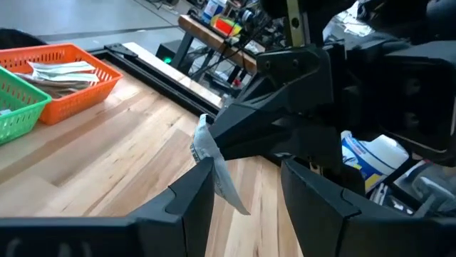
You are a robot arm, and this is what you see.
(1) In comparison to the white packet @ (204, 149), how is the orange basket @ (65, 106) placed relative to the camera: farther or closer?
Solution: farther
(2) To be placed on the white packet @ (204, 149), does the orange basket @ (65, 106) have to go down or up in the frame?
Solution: down
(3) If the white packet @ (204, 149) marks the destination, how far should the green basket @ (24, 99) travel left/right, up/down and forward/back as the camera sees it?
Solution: right: 0.248 m, then down: 0.048 m, then back: 0.180 m
